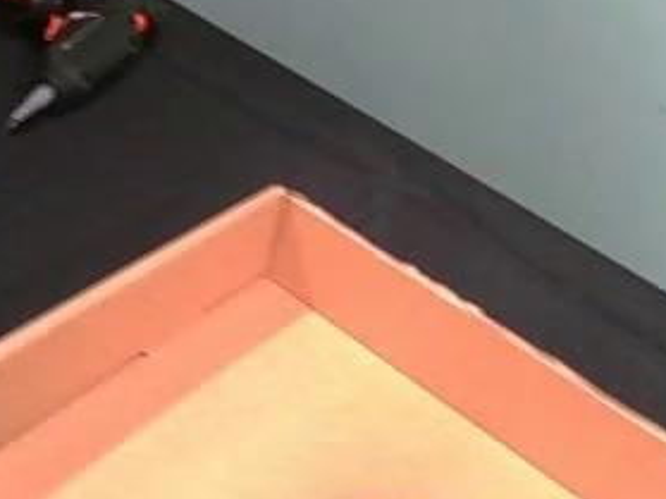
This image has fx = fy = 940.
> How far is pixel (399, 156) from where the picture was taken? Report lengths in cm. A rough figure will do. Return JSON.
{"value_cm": 45}
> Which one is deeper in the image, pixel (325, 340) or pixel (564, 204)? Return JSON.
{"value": "pixel (564, 204)"}
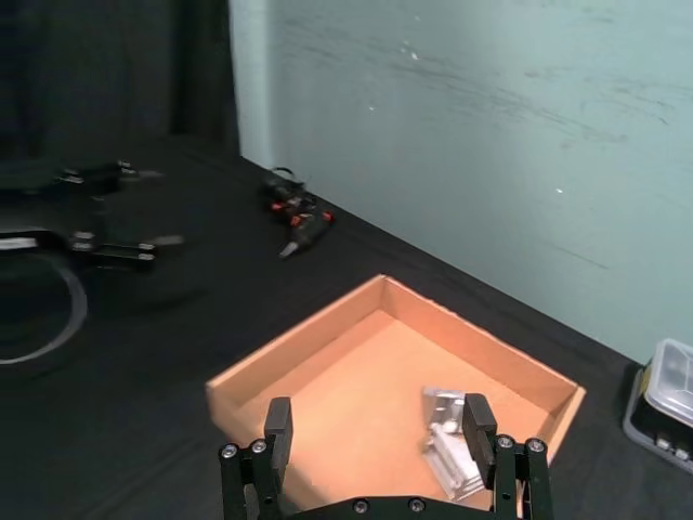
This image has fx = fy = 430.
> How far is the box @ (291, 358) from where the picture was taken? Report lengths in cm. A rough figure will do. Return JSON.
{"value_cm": 35}
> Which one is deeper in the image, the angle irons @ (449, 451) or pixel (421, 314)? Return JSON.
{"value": "pixel (421, 314)"}
